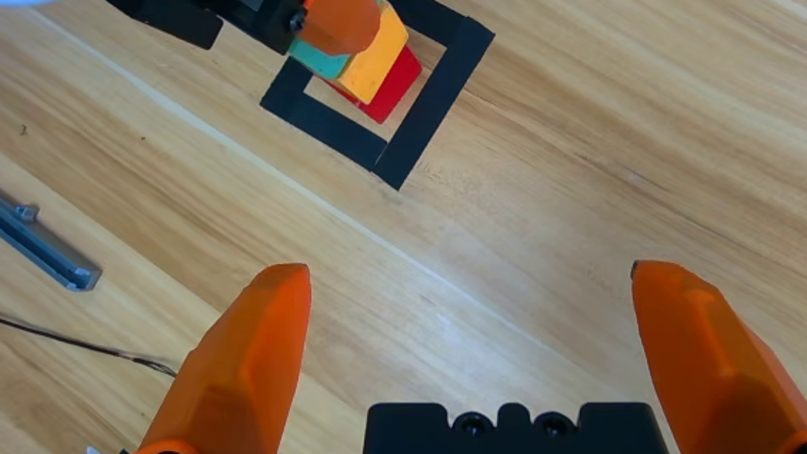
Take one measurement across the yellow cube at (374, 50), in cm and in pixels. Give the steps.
True size ~ 4.1 cm
Edges: (349, 93), (397, 14)
Apparent size = sqrt((397 - 349)**2 + (93 - 14)**2) = 92 px
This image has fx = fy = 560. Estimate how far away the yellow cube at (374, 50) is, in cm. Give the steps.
Depth = focal length * true size / apparent size = 560 * 4.1 / 92 = 25.0 cm
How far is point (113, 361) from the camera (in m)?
0.348
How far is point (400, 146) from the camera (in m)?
0.317
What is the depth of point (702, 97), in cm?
28.9
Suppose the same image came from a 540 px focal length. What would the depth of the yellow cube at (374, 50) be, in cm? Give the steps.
Depth = focal length * true size / apparent size = 540 * 4.1 / 92 = 24.1 cm
